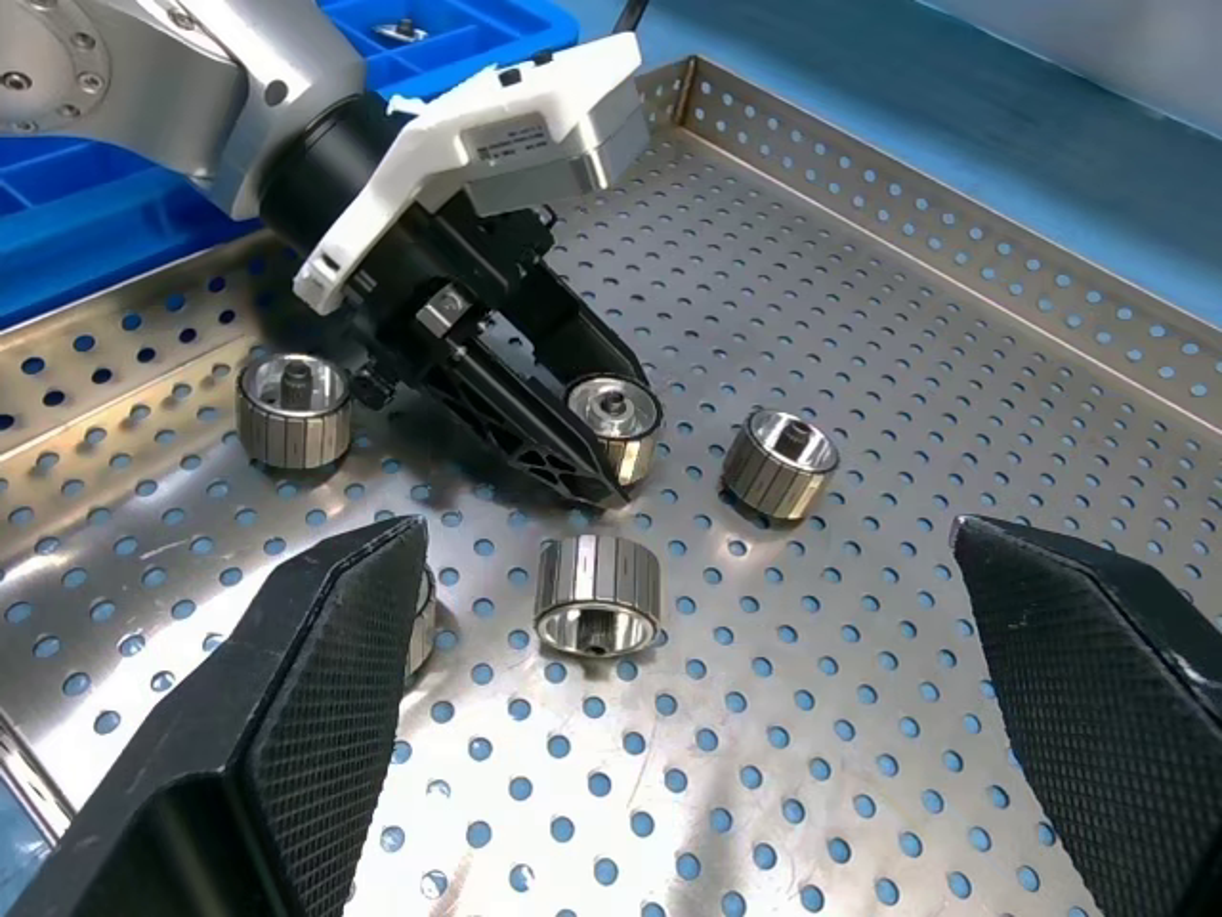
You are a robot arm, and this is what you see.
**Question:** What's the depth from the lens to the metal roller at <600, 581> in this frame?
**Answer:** ~200 millimetres

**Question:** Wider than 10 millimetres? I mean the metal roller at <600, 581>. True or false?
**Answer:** True

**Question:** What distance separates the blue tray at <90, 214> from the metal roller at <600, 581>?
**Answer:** ~188 millimetres

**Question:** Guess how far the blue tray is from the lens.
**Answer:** ~222 millimetres

